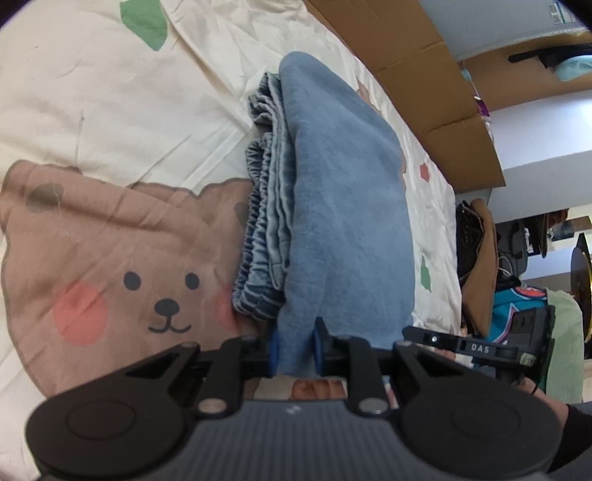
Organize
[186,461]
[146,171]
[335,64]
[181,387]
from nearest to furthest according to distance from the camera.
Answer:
[186,461], [181,387], [146,171], [335,64]

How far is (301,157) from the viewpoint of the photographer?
0.541 feet

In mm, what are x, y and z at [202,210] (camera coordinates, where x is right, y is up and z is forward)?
(-58, 29, 170)

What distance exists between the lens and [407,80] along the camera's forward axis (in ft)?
1.714

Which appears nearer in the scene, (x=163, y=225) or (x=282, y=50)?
(x=163, y=225)

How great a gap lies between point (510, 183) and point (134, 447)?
83.5cm

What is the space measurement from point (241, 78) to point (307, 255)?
0.181 m

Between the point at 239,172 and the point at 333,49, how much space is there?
1.124 ft

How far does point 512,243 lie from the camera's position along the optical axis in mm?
800

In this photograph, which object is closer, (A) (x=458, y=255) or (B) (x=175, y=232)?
(B) (x=175, y=232)

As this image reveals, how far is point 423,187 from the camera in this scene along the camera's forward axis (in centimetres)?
50.7

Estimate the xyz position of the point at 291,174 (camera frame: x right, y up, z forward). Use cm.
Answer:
(-0.1, 5.3, 17.4)

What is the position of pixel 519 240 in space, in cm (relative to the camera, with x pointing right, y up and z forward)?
(88.7, 5.7, 79.3)

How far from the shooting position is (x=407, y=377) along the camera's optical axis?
7.3 centimetres

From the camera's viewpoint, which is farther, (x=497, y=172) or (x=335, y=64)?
(x=497, y=172)

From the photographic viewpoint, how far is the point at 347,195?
19.7cm

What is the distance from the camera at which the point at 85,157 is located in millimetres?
114

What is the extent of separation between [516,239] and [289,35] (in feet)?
3.412

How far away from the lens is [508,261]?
0.775 metres

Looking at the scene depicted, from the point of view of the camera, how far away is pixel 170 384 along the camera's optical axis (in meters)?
0.064

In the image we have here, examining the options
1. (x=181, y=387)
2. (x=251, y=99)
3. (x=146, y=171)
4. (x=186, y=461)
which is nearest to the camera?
(x=186, y=461)

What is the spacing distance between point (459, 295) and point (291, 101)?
1.733 feet

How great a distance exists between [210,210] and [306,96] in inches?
4.43
